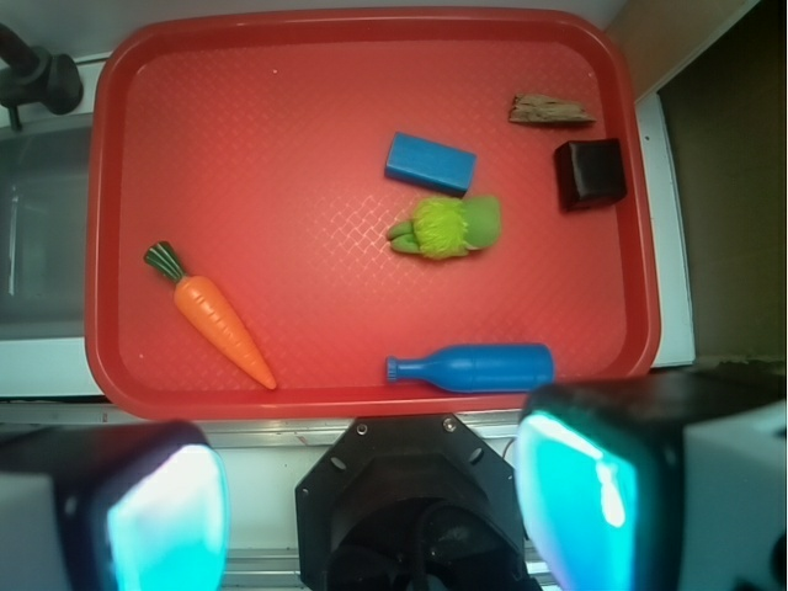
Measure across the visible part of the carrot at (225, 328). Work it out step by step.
Actual size ≈ 13.9 cm
Edge pixels: (150, 247), (275, 381)
Size in pixels = √((275 − 150)² + (381 − 247)²) = 183 px
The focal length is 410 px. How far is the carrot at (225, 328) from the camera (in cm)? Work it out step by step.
Distance = focal length × actual size ÷ size in pixels = 410 × 13.9 ÷ 183 = 31.1 cm
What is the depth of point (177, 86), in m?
0.326
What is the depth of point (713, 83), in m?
0.286
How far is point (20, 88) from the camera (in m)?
0.294
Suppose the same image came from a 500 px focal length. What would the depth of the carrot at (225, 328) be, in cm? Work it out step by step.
Distance = focal length × actual size ÷ size in pixels = 500 × 13.9 ÷ 183 = 38.0 cm
